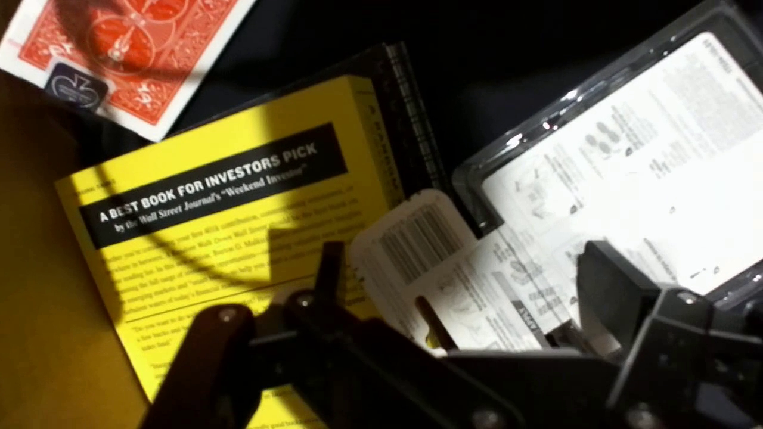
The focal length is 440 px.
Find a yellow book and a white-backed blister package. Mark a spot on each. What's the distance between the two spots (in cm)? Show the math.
Yellow book: pixel (220, 249), depth ~ 18.3 cm
White-backed blister package: pixel (613, 161), depth ~ 16.7 cm
Gap in the image plane ~ 16.0 cm
Depth gap = 18.3 - 16.7 = 1.6 cm
Distance = sqrt(gap in the image plane**2 + depth gap**2) = sqrt(16.0**2 + 1.6**2) = 16.1 cm
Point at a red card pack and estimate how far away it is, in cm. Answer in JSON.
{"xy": [137, 53], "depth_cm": 19.1}
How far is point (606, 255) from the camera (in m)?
0.145
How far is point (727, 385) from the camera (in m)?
0.116
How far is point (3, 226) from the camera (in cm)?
16.3
